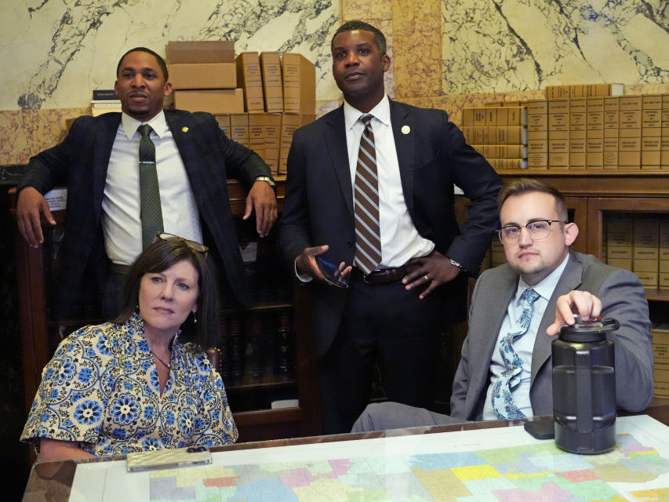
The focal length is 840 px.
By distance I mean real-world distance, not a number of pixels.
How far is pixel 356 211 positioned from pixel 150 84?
974 millimetres

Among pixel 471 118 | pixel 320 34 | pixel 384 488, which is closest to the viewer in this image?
pixel 384 488

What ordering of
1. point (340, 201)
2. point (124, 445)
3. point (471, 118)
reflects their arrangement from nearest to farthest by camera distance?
point (124, 445), point (340, 201), point (471, 118)

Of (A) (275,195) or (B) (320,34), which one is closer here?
(A) (275,195)

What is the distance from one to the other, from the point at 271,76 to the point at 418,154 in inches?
45.2

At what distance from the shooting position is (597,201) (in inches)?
137

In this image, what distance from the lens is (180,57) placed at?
3855 mm

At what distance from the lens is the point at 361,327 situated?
10.1 feet

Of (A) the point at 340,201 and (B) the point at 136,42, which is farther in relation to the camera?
(B) the point at 136,42

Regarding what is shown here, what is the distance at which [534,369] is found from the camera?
2.18 meters

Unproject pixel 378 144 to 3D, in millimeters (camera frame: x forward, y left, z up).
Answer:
(3115, -162, 393)

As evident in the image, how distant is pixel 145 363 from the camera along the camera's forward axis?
2214 mm

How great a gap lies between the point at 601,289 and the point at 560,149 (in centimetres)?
158

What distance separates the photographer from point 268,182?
3.39 m

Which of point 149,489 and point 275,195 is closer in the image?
point 149,489

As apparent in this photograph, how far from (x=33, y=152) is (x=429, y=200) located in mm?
2206

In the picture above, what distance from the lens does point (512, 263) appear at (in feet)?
7.84

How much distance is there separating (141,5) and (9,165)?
3.45ft

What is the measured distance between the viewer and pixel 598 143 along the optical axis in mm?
3546

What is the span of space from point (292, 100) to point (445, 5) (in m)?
1.05

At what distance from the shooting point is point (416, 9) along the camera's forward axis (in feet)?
14.6

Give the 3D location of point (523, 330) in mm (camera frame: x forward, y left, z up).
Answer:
(2316, -517, -218)

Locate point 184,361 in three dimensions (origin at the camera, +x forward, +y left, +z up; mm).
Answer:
(2311, 412, -303)
